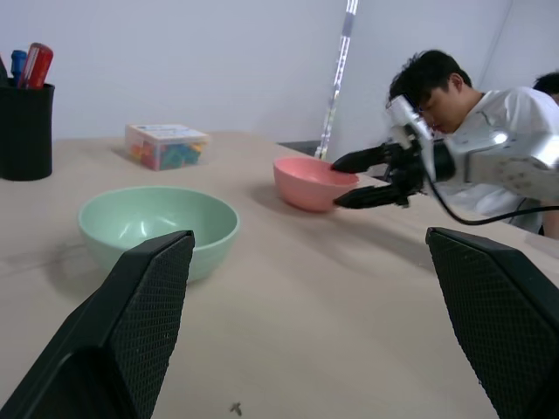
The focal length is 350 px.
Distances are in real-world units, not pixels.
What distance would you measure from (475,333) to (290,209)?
0.424 m

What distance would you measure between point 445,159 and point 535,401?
364mm

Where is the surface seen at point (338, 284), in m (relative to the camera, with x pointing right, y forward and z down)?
(0.056, 0.342, 0.073)

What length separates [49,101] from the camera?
0.438 m

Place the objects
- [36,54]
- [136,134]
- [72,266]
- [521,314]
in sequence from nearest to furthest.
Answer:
1. [521,314]
2. [72,266]
3. [36,54]
4. [136,134]

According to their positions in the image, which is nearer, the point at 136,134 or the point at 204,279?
the point at 204,279

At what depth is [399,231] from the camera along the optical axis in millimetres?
486

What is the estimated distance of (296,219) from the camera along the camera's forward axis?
471 mm

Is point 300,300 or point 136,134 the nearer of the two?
point 300,300

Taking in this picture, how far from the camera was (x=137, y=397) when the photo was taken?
0.063 metres

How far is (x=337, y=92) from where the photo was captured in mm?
1248

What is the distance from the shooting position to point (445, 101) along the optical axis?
88.2 centimetres

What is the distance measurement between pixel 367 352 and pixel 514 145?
10.72 inches

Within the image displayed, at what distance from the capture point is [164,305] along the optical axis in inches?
3.05

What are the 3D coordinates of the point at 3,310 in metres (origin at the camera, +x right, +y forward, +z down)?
(-0.199, 0.244, 0.072)

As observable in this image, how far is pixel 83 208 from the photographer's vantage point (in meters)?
0.281

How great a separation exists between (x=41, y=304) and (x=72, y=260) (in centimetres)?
6.0

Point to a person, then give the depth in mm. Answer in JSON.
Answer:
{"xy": [508, 109], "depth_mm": 740}
